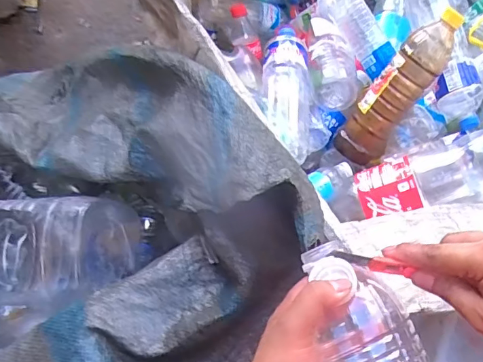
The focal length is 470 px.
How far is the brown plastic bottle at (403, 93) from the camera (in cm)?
74.9
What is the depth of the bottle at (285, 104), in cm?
74.3
